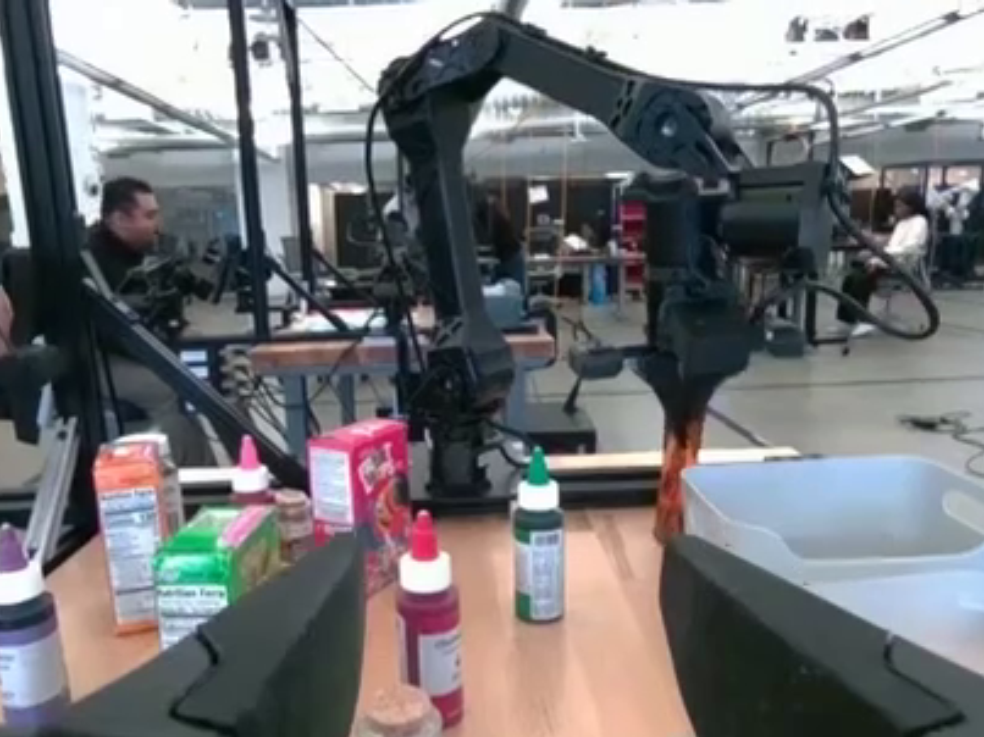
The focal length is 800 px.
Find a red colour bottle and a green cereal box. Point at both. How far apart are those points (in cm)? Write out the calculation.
Red colour bottle: at (428, 594), depth ≈ 41.5 cm
Green cereal box: at (216, 560), depth ≈ 37.4 cm
Gap across the image ≈ 10.2 cm
Depth gap = 41.5 − 37.4 = 4.1 cm
Total distance = √(gap across the image² + depth gap²) = √(10.2² + 4.1²) = 11.0 cm
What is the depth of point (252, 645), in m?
0.072
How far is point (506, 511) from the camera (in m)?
0.762
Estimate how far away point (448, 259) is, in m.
0.743
